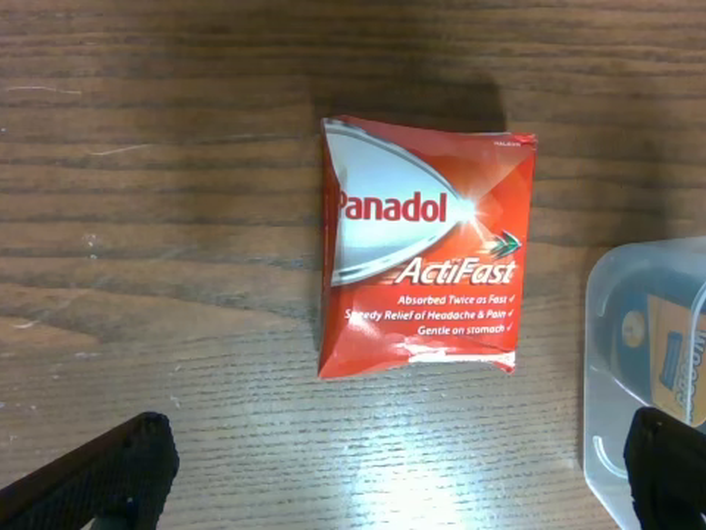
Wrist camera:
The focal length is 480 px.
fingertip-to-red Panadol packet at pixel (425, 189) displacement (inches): right by 0.5; up by 1.1; forward by 2.9
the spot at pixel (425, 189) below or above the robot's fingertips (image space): above
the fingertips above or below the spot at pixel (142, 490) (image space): above
